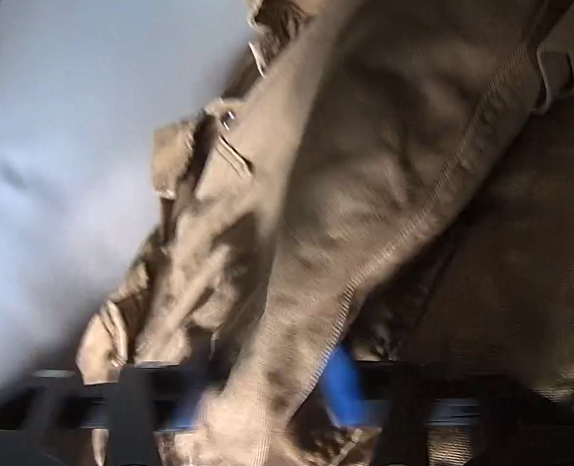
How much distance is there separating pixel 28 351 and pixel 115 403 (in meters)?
0.44

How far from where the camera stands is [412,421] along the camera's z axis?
75mm

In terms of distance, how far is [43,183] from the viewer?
16.74 inches

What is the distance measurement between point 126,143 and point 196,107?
8.6 centimetres

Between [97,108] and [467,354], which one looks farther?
[97,108]

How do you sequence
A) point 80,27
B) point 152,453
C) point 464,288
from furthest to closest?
point 80,27
point 464,288
point 152,453

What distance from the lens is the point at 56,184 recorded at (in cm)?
43.0

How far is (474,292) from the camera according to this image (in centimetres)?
11.2

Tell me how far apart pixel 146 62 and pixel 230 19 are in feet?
0.35

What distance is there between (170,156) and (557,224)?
25.6cm

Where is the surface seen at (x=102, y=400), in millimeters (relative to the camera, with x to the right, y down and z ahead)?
(-38, 35, 83)

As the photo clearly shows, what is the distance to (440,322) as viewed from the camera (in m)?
0.12

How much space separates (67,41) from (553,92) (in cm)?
47.0

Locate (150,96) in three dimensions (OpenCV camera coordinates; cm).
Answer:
(-14.4, -14.7, 45.0)

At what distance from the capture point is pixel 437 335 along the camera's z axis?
11.7 cm

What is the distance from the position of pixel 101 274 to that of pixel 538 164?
17.43 inches

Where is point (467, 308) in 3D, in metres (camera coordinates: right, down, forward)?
(0.048, 0.020, 0.112)

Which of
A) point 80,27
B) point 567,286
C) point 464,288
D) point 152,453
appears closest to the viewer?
point 152,453

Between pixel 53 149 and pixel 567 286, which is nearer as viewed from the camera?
pixel 567 286

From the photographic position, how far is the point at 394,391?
0.09m

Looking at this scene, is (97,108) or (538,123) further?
(97,108)

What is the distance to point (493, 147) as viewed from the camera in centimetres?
11.0

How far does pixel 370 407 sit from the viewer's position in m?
0.09
